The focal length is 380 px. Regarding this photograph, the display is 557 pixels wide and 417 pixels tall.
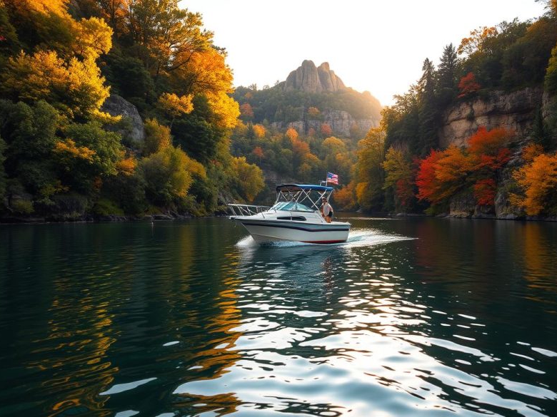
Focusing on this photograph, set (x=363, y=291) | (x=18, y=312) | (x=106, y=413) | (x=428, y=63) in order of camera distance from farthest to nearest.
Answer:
(x=428, y=63) → (x=363, y=291) → (x=18, y=312) → (x=106, y=413)

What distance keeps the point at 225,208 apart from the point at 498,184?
42.1 m

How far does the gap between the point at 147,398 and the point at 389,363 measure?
318 centimetres

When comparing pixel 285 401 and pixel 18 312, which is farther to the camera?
pixel 18 312

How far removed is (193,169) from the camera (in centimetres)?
5541

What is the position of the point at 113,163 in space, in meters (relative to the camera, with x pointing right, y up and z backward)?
(-17.57, 4.78, -40.27)

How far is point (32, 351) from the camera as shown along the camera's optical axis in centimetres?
562

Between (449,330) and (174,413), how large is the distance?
499cm

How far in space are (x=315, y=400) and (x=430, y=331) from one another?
11.2 ft

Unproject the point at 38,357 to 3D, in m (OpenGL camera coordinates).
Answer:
(-3.40, -2.12, -5.39)

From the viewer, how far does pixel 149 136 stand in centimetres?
5265

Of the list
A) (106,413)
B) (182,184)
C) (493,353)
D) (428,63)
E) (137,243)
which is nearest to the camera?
(106,413)

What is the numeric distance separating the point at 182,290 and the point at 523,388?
7.56 meters

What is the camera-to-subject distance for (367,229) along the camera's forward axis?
3253 centimetres

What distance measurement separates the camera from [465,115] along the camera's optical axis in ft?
208

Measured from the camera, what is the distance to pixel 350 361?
5.28m

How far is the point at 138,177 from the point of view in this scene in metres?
44.1

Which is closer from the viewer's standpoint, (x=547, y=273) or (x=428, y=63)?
(x=547, y=273)

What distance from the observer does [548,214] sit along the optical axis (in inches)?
1614

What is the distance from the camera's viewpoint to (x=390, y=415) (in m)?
3.83

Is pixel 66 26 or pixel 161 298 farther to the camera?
pixel 66 26

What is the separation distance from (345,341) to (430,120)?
7251 cm

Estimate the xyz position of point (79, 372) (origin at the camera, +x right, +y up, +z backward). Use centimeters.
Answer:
(-255, -211, -487)
